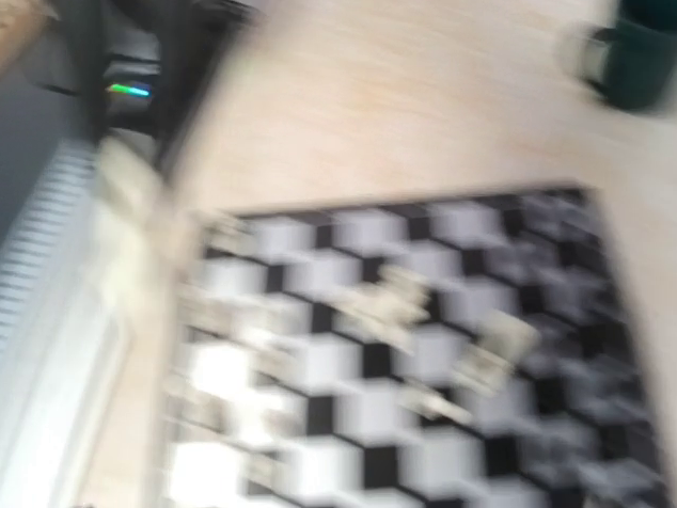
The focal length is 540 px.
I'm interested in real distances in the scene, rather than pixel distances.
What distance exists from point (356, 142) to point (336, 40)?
157mm

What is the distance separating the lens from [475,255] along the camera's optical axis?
0.344 metres

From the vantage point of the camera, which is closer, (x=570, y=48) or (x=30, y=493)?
(x=30, y=493)

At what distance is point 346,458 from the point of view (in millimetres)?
280

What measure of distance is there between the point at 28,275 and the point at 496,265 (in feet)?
1.150

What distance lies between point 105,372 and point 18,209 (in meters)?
0.202

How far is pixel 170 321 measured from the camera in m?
0.361

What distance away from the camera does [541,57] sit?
480mm

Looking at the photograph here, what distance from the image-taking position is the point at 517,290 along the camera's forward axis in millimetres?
326

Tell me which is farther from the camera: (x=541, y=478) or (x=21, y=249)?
(x=21, y=249)

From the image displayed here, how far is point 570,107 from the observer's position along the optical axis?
437 mm

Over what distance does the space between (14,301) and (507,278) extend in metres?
0.361

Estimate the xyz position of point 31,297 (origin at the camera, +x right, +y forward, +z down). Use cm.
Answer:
(-23.6, 38.4, 3.3)

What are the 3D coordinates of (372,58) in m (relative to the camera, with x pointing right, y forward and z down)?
(0.032, 0.507, -0.188)

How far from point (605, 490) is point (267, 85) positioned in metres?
0.428

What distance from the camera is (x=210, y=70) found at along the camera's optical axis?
52.4cm

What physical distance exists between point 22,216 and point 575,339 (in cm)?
44.5

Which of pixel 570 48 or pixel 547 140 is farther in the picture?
pixel 570 48

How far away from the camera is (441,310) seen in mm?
324

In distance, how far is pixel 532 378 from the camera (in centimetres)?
29.2

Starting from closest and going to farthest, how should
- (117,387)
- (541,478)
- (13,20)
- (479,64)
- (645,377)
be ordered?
(541,478) → (645,377) → (117,387) → (479,64) → (13,20)

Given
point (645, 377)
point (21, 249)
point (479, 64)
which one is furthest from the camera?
point (479, 64)

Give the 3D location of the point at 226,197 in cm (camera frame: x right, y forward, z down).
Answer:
(-8.8, 42.2, -4.4)
